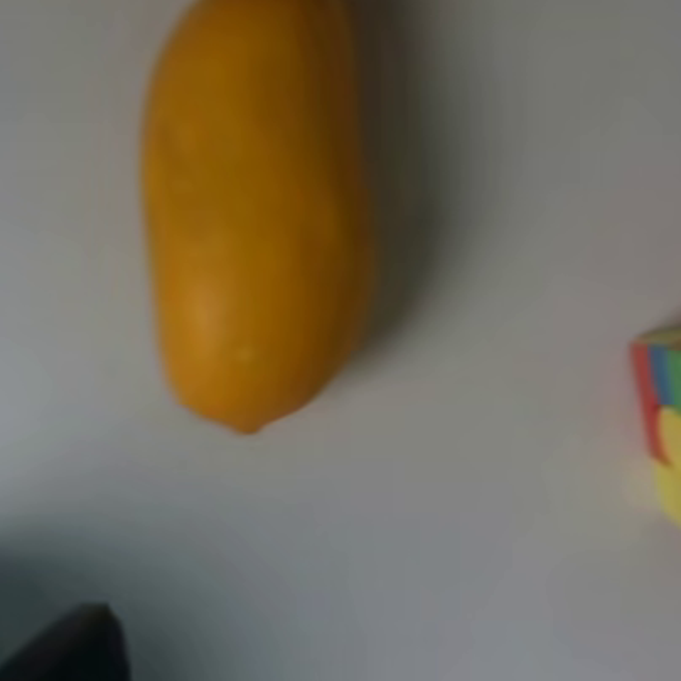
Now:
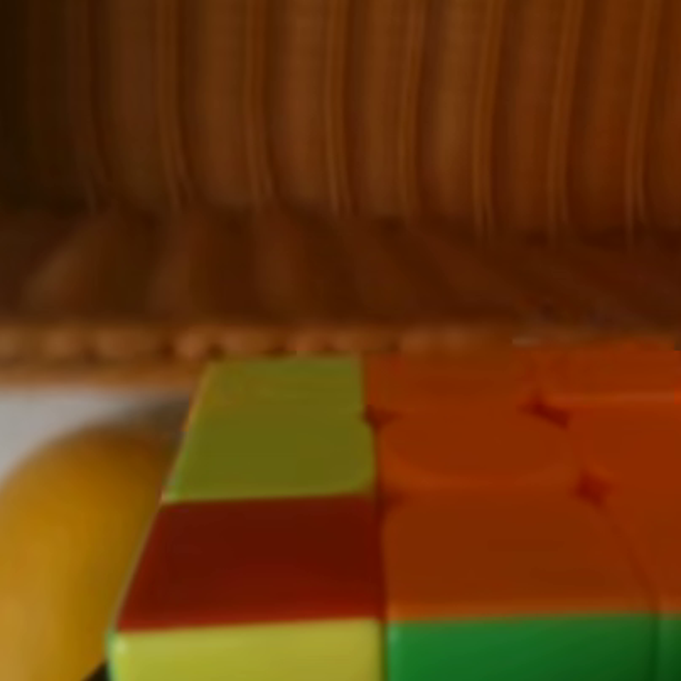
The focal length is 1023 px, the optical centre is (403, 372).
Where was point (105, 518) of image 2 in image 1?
[262, 35]
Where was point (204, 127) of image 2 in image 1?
out of view
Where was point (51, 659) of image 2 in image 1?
[246, 169]
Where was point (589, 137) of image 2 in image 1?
out of view
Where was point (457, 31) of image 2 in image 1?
out of view
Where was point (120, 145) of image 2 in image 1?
out of view
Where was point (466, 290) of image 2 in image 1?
out of view
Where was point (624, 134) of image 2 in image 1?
out of view
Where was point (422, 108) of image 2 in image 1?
out of view
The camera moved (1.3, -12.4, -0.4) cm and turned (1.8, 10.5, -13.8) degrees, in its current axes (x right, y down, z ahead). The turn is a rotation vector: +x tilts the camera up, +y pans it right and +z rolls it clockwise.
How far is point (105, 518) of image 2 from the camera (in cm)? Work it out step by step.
Same point in image 1: (262, 35)
Lens distortion: small
Corrected for the turn = (262, 35) rotated by (-1.8, -10.5, 13.8) degrees = (153, 12)
Parallax in y = 12 − 518 = -506 px
Pixels from centre = 12 − 372 = -360 px
Depth = (focal length × move down − pixels from centre × move ahead) / parallax = (1023 × (-12.4) − (-360) × (-0.4)) / (-506) = (-12685.2 − 144) / (-506) = -12829.2 / (-506) = 25.4 cm
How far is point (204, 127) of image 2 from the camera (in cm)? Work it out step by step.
Same point in image 1: out of view, so can't triangulate
Depth ≈ 28.9 cm
